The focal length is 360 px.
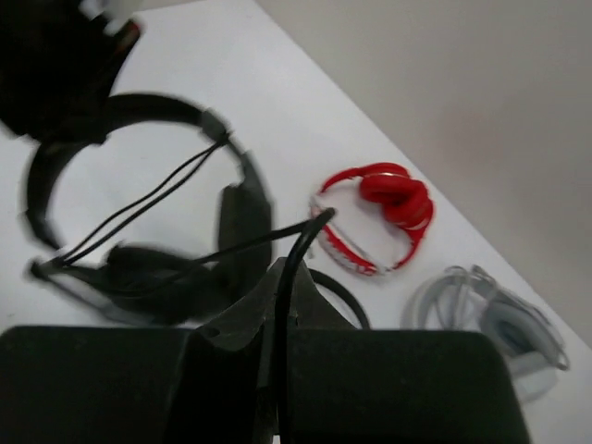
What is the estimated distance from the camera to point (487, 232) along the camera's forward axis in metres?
0.677

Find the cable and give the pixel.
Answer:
[294, 242]

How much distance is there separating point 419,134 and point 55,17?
1.974ft

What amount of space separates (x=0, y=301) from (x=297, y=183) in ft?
1.335

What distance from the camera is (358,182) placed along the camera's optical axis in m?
0.642

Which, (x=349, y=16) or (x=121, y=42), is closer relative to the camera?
(x=121, y=42)

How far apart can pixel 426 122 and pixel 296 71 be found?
0.911 ft

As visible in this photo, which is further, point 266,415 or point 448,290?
point 448,290

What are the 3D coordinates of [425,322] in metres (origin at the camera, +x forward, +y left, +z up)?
(0.517, -0.173, -0.147)

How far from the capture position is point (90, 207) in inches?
18.34

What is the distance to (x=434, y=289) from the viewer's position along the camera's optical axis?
1.776 ft

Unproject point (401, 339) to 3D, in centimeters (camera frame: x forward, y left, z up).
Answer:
(3.3, -0.9, -1.1)

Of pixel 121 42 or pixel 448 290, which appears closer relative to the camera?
pixel 121 42

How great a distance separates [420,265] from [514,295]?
14.2 cm

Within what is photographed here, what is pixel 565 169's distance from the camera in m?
0.533

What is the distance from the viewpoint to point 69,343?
33 millimetres

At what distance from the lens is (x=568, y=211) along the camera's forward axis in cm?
55.8

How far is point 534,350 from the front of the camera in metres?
0.508
